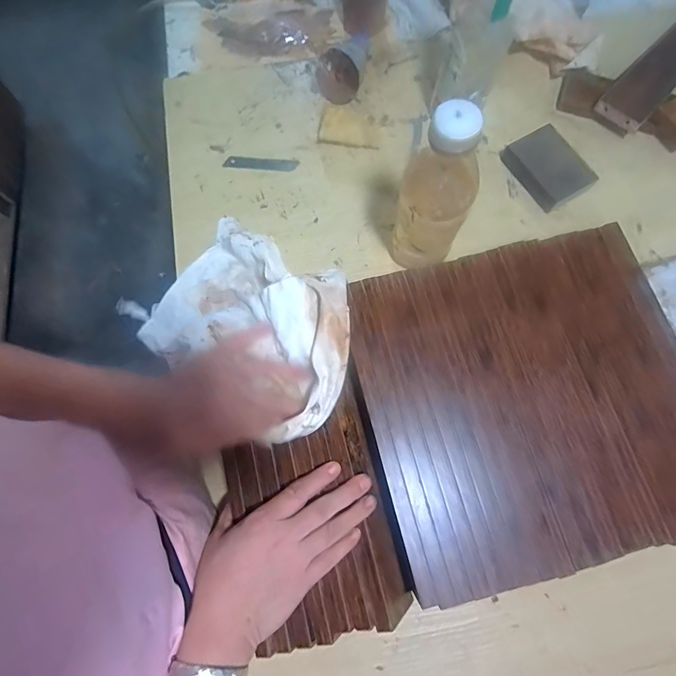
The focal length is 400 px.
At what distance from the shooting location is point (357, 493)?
36.3cm

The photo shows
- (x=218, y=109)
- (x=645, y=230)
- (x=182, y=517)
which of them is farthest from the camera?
(x=218, y=109)

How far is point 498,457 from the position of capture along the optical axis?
0.382 metres

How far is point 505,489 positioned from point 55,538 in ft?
1.125

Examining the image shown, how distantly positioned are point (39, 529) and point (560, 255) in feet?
1.612

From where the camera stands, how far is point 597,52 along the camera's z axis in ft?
1.810

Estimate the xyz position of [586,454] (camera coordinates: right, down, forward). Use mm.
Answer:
(234, 110, 382)

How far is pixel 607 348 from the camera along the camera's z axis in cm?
40.6

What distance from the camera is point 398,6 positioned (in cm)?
62.0

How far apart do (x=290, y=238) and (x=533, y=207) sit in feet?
1.049

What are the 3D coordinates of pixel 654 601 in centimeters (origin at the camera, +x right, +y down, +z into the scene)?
(30.9, 25.7, 39.5)

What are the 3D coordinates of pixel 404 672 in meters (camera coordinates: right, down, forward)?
(0.063, 0.317, 0.384)

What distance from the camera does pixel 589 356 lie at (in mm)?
406

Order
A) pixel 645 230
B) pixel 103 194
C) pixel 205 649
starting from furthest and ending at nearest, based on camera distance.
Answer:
pixel 103 194
pixel 645 230
pixel 205 649

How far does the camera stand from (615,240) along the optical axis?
44.2cm

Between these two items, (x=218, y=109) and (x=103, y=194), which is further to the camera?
(x=103, y=194)

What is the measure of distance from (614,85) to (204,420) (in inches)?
26.75

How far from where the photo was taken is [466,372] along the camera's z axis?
40.5cm

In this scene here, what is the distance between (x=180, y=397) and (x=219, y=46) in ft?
1.883

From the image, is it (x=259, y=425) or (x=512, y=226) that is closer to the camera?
(x=259, y=425)

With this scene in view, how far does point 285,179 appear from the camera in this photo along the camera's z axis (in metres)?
0.542

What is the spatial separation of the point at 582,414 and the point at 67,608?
420mm

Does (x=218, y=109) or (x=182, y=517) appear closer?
(x=182, y=517)
